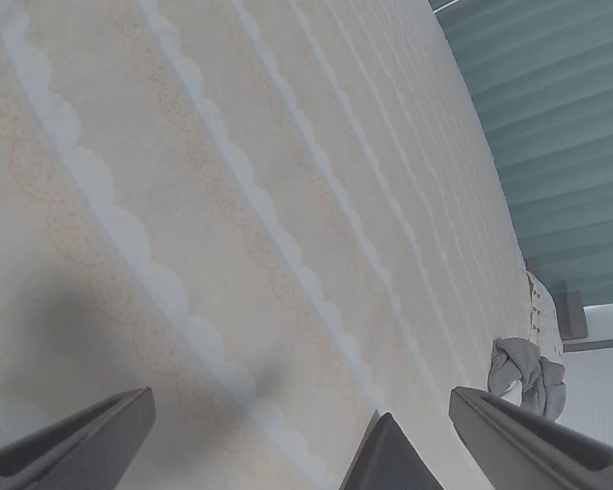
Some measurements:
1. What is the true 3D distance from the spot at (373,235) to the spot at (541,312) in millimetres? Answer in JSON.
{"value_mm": 1251}
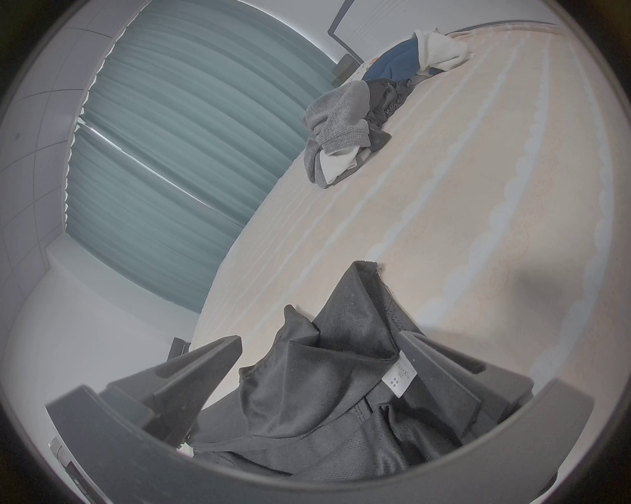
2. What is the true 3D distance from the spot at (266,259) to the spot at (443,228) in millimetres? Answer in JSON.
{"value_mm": 369}
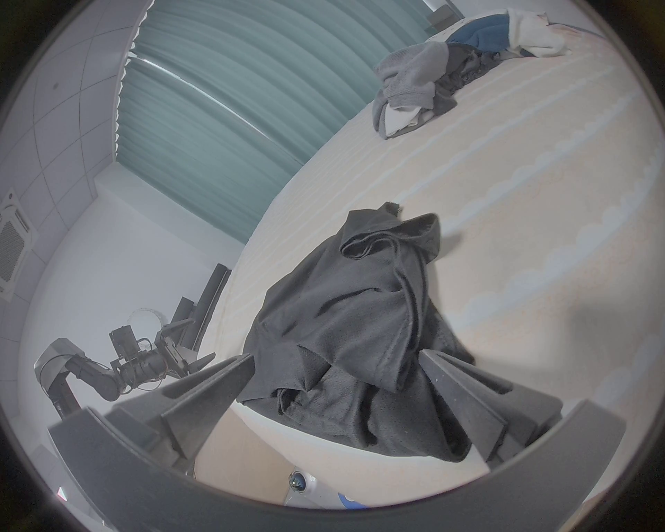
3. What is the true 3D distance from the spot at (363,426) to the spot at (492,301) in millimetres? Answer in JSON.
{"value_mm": 110}
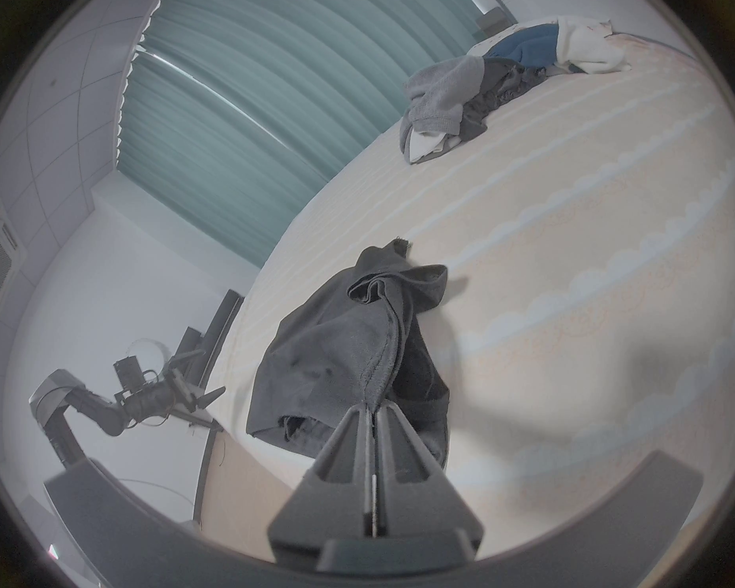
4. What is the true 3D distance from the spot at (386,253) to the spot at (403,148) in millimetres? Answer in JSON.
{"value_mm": 369}
